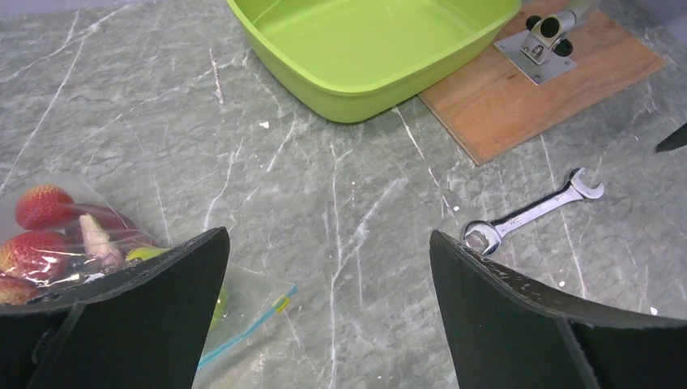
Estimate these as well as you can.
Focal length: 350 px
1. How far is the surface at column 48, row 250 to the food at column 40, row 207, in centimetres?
Roughly 4.6 centimetres.
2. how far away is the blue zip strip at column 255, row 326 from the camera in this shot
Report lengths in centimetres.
Roughly 33.1 centimetres.
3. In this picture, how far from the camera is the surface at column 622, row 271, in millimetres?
Roughly 409 millimetres.
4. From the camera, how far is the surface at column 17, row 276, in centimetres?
Roughly 23.2 centimetres.
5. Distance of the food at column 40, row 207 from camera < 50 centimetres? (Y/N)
Y.
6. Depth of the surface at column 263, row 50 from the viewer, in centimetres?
Roughly 40.5 centimetres.
